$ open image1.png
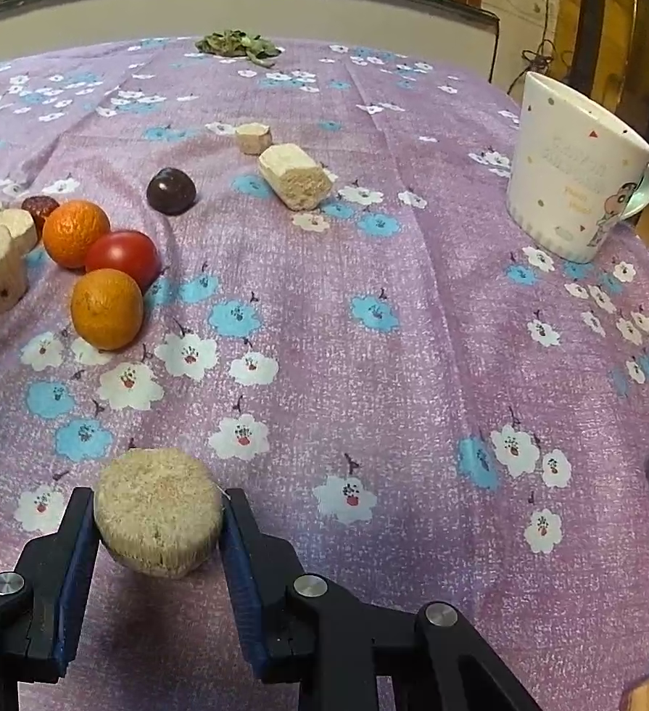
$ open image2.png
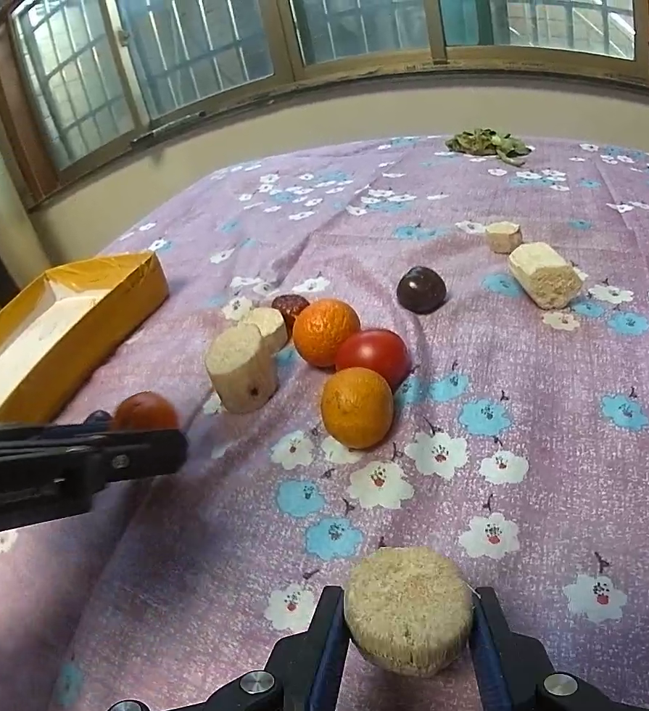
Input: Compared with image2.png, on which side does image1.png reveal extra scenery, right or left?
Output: right
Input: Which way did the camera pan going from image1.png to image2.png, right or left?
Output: left
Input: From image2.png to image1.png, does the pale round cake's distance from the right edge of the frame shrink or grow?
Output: grow
